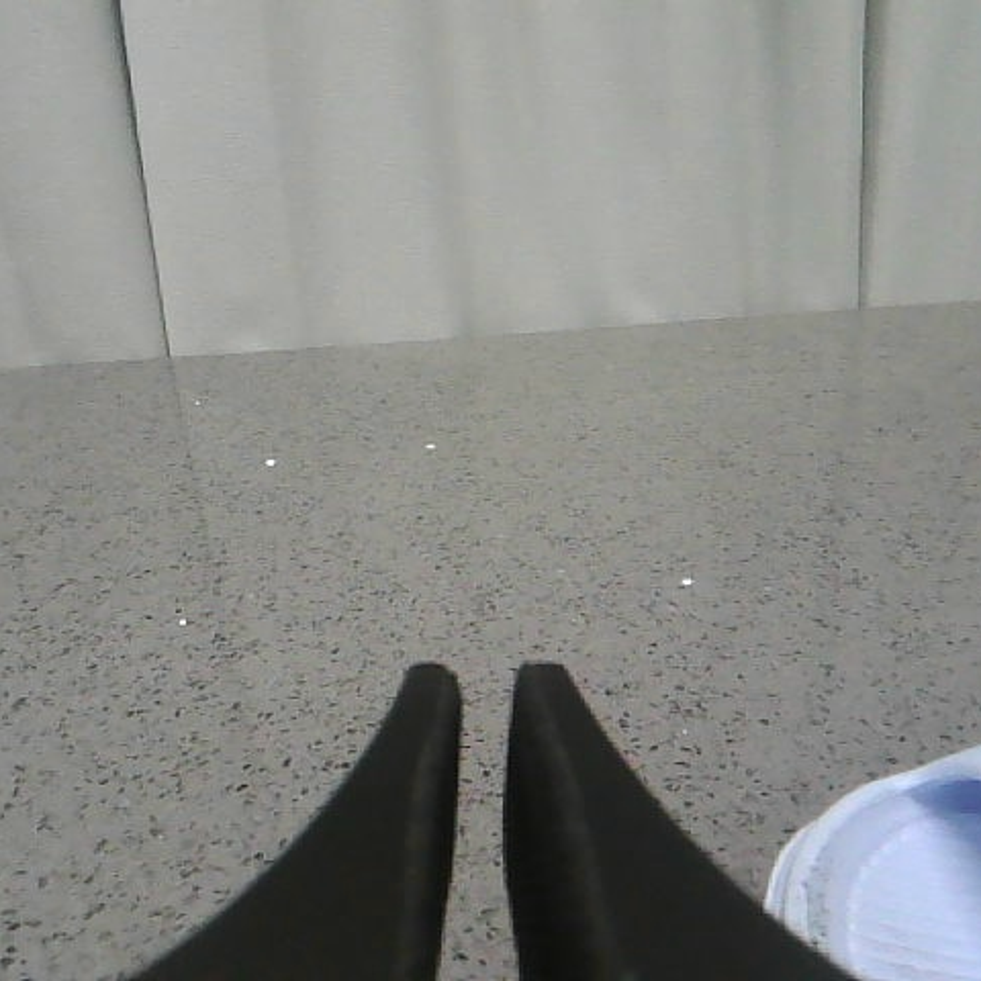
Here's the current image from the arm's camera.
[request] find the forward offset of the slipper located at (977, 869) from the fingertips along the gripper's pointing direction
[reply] About 0.054 m.
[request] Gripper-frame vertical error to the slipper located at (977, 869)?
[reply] Down by 0.070 m.
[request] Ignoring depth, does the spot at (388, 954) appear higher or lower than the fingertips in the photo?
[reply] Lower.
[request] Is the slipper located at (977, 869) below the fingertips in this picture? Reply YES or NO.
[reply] YES.
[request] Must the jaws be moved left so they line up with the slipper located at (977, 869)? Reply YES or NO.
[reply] NO.
